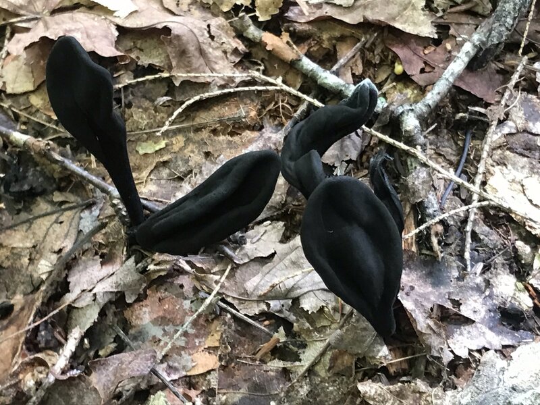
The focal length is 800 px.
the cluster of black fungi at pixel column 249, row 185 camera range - 14 cm
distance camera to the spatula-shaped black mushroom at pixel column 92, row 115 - 14 cm
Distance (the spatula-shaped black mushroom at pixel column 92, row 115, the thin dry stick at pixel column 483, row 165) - 8 cm
